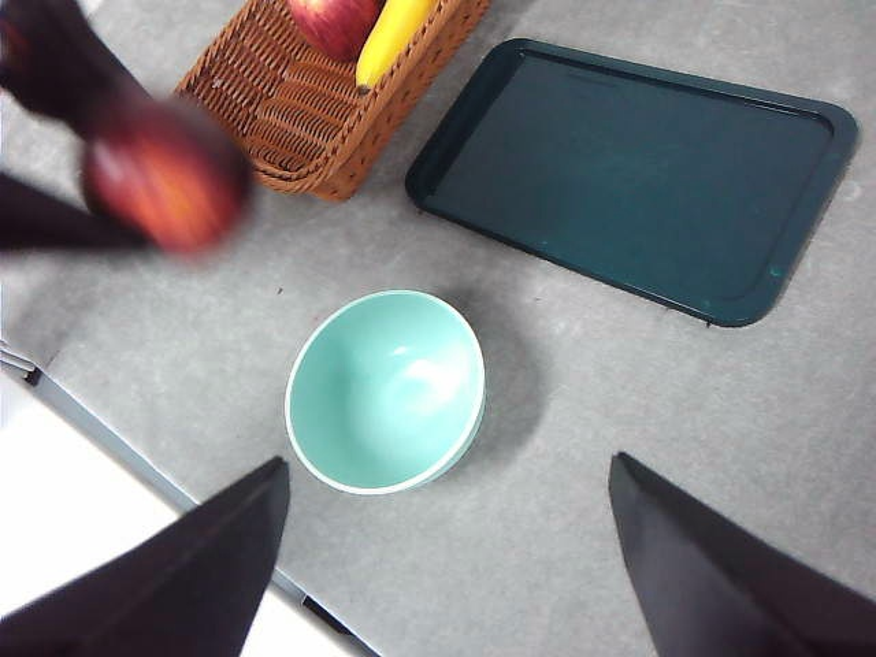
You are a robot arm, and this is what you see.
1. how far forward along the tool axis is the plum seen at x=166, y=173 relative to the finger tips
Approx. 3 in.
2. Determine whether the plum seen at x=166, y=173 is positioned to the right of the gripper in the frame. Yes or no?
no
